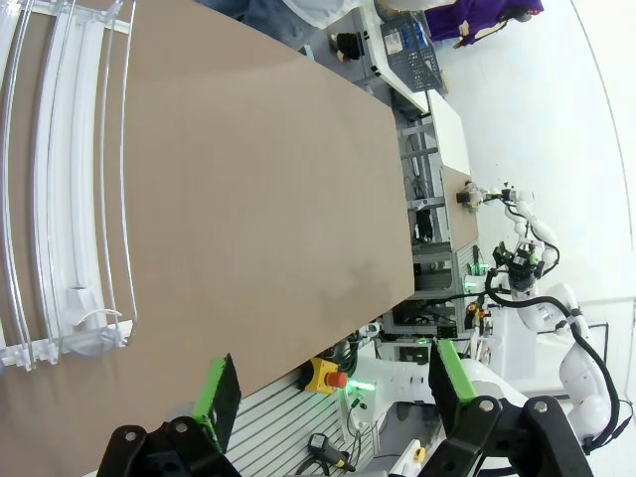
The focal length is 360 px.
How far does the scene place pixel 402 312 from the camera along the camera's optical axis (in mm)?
3013

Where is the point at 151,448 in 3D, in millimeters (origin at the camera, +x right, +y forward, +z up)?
(-55, 94, -61)

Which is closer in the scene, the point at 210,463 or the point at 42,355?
the point at 210,463

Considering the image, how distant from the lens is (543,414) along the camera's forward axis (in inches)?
3.52

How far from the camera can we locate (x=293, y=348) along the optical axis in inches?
23.13

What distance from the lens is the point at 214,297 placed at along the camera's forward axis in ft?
1.499

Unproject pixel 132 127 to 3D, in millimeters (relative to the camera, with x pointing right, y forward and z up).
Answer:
(-225, 361, 151)

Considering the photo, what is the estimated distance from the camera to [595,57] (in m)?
2.750

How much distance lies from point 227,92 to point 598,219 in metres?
4.204

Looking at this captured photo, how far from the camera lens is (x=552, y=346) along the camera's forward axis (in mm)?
3130

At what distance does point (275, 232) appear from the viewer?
57.2 centimetres

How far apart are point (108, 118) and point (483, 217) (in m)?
4.184

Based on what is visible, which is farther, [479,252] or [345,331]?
[479,252]

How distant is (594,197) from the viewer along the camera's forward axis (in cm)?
318.7

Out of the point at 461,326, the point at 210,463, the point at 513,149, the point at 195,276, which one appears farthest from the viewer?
the point at 513,149

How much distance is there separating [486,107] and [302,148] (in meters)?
3.950

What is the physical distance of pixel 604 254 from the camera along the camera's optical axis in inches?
126.63

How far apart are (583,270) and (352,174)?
391.1 centimetres

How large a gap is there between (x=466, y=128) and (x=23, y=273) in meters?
4.446

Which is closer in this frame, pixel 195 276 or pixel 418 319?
pixel 195 276

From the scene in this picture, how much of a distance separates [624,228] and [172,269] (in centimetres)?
440.3

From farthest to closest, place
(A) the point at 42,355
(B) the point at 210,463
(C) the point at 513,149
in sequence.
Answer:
(C) the point at 513,149, (A) the point at 42,355, (B) the point at 210,463

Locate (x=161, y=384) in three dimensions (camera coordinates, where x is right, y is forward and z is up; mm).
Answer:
(-192, 375, -149)
